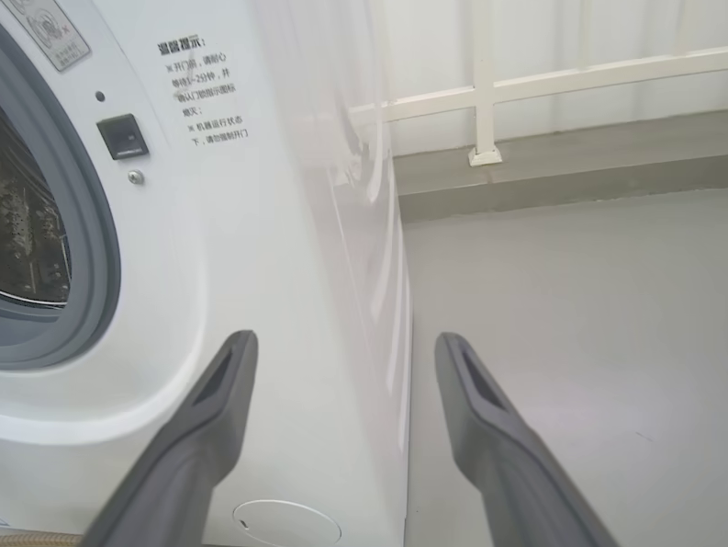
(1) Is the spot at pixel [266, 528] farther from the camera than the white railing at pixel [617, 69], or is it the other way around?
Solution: the white railing at pixel [617, 69]
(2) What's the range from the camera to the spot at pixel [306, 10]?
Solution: approx. 26.1 cm
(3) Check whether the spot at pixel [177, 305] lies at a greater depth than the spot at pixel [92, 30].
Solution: yes
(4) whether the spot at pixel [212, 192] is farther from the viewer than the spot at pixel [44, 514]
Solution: no
